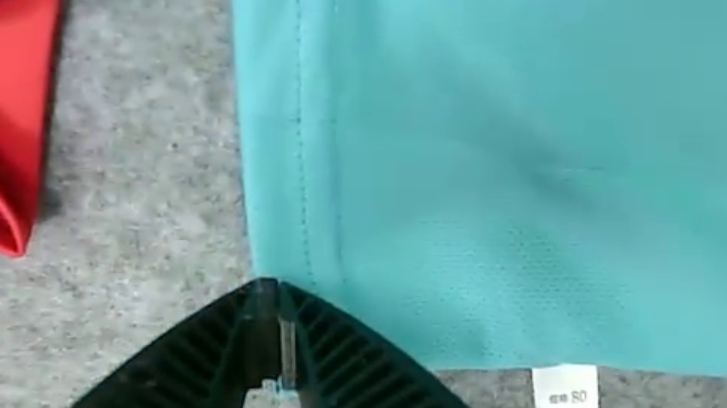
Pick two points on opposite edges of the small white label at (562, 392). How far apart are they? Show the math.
Physical span ≈ 1.6 cm
Opposite edges: (532, 395), (598, 389)
Span in pixels = √((598 - 532)² + (395 - 389)²) = 66 px
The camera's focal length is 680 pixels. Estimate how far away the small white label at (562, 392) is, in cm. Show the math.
Depth = focal length · physical span / span in pixels = 680 · 1.6 / 66 = 16.5 cm
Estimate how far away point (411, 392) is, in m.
0.097
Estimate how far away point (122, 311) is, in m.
0.162
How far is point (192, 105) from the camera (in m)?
0.141
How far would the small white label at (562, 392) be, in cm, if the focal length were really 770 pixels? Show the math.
Depth = focal length · physical span / span in pixels = 770 · 1.6 / 66 = 18.7 cm
